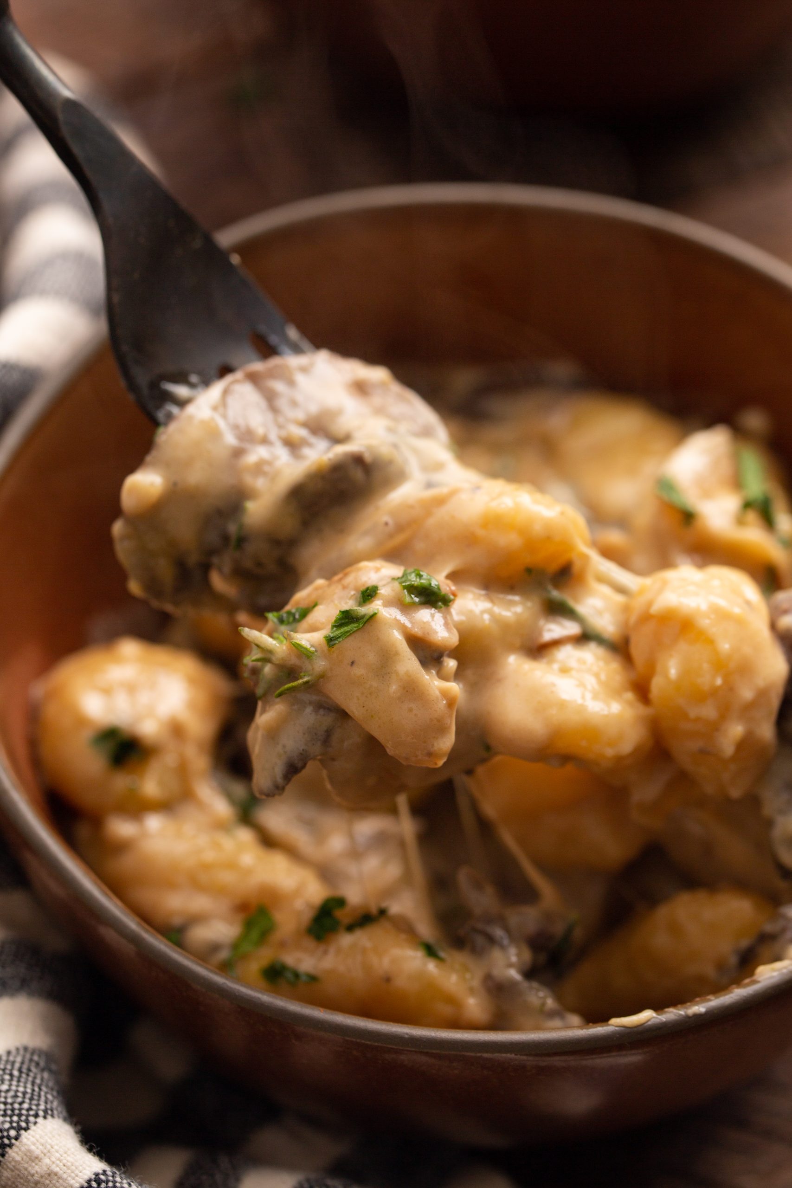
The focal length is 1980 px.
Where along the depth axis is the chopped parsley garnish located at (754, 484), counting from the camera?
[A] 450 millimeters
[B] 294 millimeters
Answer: [B]
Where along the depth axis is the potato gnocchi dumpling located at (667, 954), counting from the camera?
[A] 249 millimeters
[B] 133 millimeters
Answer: [A]
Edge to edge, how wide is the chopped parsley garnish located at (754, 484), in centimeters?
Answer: 0.4 centimeters.
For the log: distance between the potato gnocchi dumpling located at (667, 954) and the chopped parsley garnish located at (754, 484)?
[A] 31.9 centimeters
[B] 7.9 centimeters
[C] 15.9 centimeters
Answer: [B]
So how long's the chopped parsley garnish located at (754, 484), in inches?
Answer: 0.5 inches.
